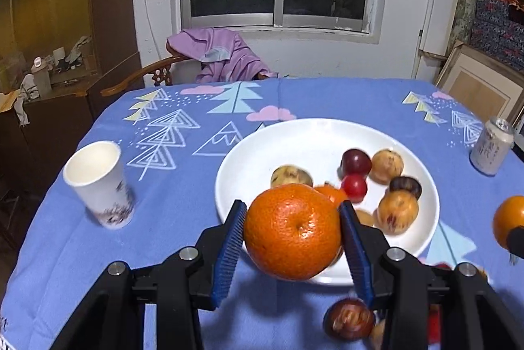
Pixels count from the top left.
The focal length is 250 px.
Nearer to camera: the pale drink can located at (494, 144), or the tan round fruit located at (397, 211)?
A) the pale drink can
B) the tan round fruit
B
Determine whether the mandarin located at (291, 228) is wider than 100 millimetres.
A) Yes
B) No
B
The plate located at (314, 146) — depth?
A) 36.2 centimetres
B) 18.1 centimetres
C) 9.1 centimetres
A
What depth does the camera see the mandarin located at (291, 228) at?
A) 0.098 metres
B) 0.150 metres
A
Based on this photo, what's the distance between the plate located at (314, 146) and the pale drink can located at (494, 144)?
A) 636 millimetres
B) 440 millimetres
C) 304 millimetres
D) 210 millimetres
C
